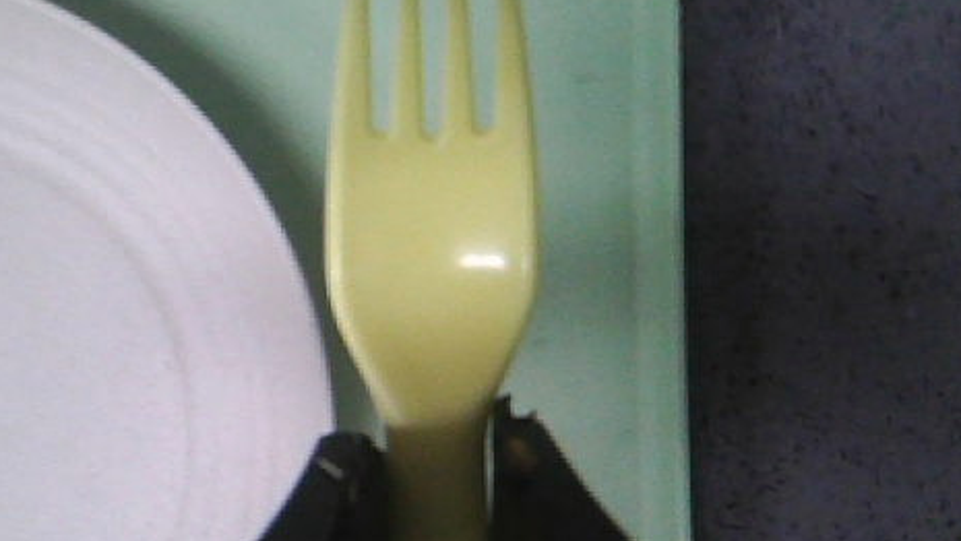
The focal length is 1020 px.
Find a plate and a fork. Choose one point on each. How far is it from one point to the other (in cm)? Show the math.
Plate: at (46, 389), depth ≈ 24.5 cm
Fork: at (428, 207), depth ≈ 11.6 cm
Offset in the image plane ≈ 9.9 cm
Depth offset = 24.5 - 11.6 = 12.9 cm
Total distance = √(offset in the image plane² + depth offset²) = √(9.9² + 12.9²) = 16.3 cm
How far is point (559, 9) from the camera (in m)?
0.246
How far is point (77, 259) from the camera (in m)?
0.247
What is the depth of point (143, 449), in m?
0.243
